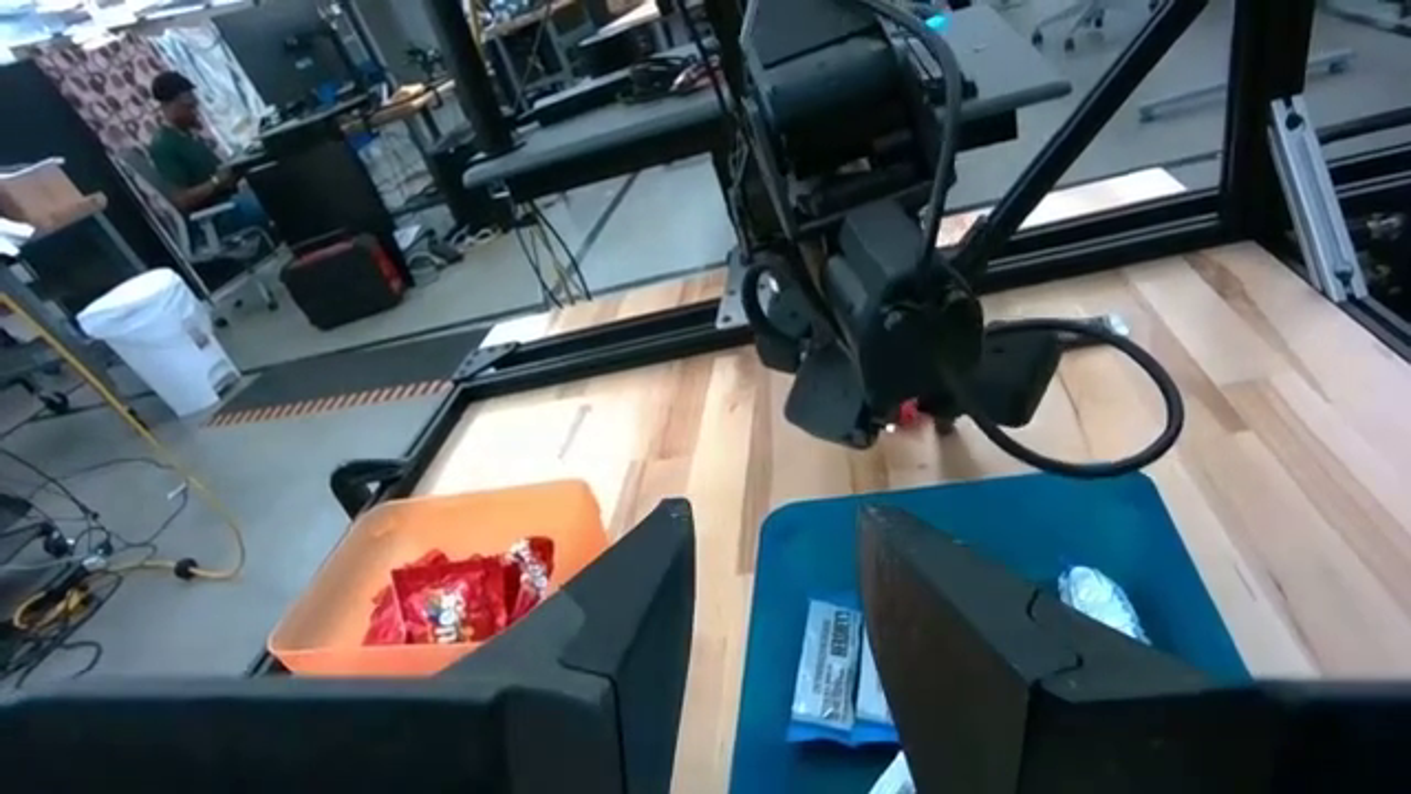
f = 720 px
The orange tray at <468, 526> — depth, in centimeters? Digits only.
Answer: 49.7
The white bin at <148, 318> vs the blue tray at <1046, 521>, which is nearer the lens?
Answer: blue tray
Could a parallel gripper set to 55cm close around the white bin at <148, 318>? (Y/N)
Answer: Y.
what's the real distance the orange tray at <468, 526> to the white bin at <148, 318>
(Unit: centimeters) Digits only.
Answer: 376.3
